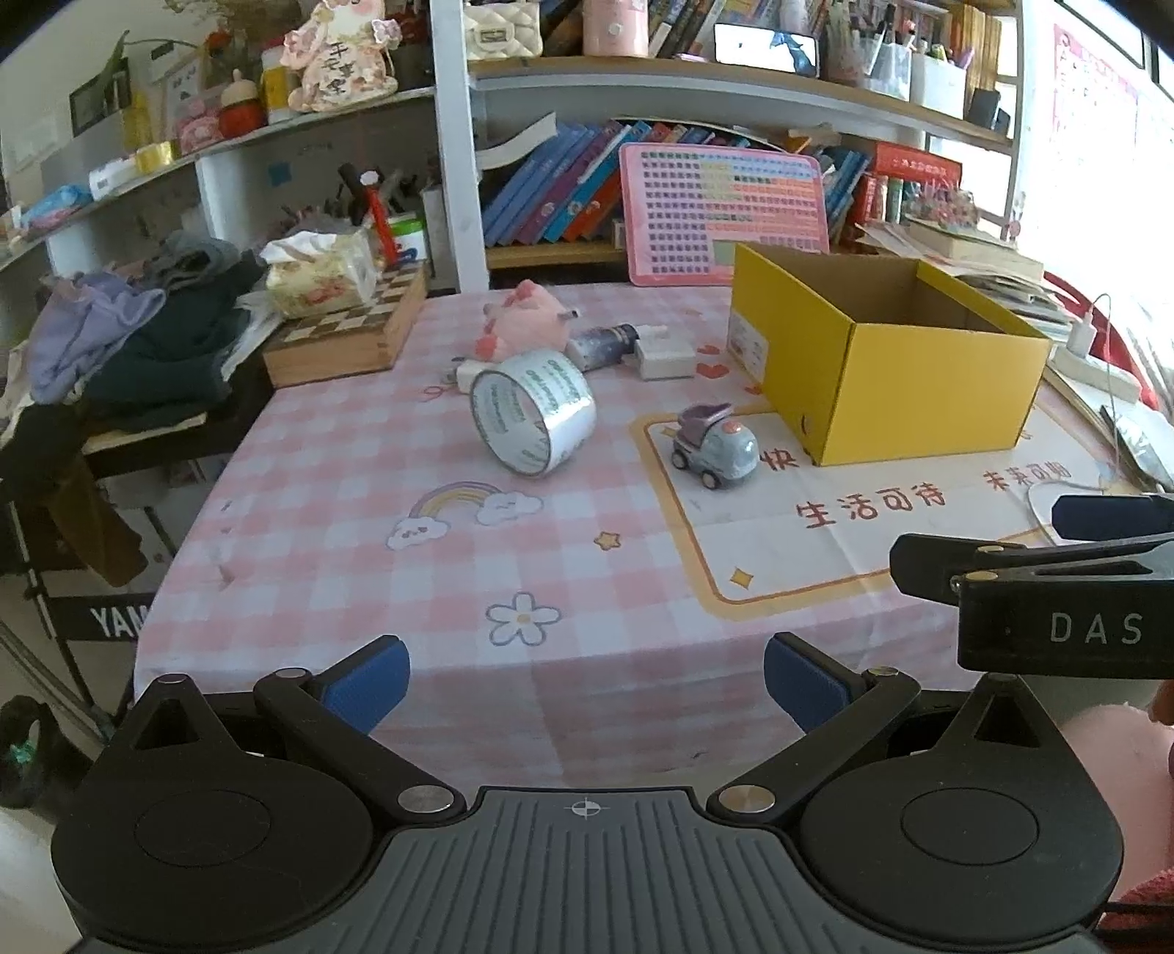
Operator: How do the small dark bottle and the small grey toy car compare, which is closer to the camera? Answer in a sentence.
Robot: The small grey toy car is closer.
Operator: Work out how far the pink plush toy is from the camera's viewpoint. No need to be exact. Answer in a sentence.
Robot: Its depth is about 46 centimeters.
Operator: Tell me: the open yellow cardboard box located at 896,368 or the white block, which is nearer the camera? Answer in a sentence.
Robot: The open yellow cardboard box is closer.
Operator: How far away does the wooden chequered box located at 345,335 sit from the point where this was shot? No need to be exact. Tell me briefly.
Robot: About 51 centimeters from the camera.
